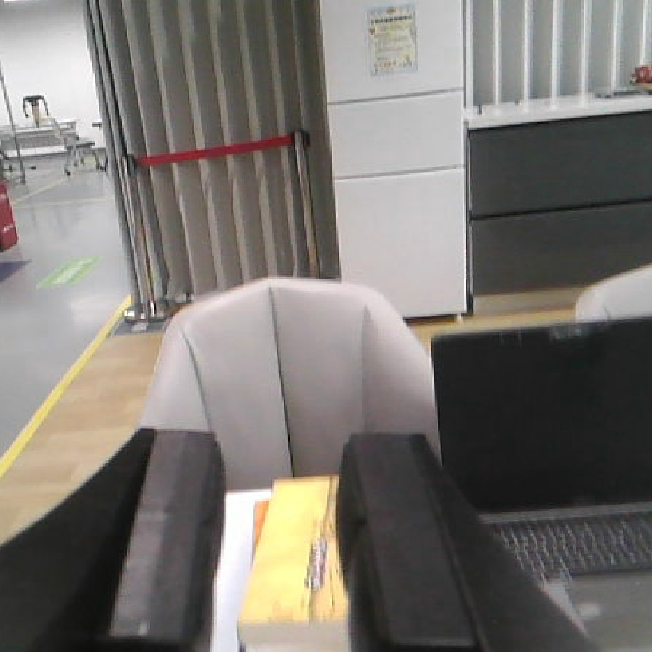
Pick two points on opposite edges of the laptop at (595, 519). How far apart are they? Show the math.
Actual size ≈ 30.3 cm
Edges: (578, 323), (606, 645)
Size in pixels = sqrt((606 - 578)^2 + (645 - 323)^2) = 323 px
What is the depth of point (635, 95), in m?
3.25
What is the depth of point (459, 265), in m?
3.35
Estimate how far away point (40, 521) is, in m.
0.08
